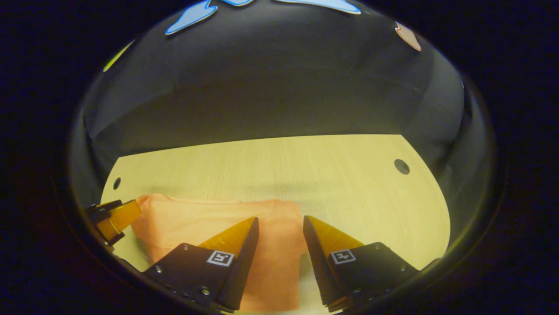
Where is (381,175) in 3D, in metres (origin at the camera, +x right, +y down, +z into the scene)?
(0.242, 0.039, 0.270)

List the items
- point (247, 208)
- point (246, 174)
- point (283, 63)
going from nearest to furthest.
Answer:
point (283, 63) < point (247, 208) < point (246, 174)

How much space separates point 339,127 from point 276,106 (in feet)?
0.604

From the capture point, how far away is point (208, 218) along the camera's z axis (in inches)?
8.88

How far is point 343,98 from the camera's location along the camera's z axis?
0.249 meters

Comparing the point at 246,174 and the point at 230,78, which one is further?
the point at 246,174

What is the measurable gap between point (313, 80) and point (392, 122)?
0.310m

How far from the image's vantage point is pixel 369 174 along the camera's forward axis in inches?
10.91

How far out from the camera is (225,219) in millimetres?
226

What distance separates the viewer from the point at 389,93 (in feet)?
0.702

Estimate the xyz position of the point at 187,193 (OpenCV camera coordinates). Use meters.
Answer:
(-0.212, 0.083, 0.263)

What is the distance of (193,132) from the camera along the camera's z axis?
0.319 metres

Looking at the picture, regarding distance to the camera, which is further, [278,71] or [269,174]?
[269,174]

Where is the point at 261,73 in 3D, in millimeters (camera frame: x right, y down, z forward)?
(-30, -164, 187)

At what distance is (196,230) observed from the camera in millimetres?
202

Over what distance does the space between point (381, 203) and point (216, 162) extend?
1.295 feet

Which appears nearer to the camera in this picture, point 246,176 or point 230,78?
point 230,78

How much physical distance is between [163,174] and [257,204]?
0.301 m

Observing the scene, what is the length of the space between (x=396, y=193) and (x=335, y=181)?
15.9 cm

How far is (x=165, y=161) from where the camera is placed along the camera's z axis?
336 millimetres

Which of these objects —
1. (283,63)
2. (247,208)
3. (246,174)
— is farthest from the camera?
(246,174)

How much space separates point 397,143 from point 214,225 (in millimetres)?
570

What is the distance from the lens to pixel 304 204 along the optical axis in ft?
0.811
